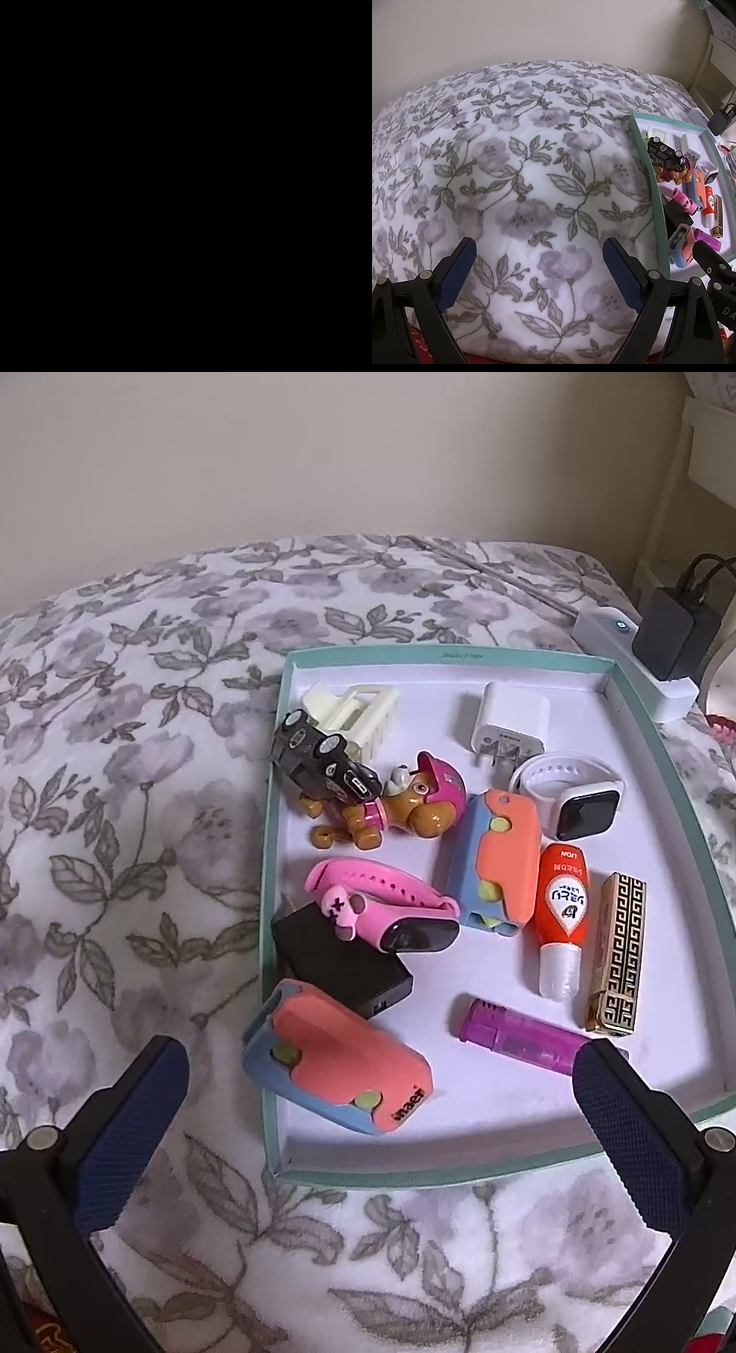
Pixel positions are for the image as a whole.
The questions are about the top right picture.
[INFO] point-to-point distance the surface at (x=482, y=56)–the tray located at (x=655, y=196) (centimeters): 61.6
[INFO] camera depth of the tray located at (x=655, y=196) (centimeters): 22.0
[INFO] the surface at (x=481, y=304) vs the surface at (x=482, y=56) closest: surface at (x=481, y=304)
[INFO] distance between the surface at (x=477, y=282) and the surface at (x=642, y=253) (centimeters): 22.7
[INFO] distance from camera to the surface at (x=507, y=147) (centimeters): 28.4
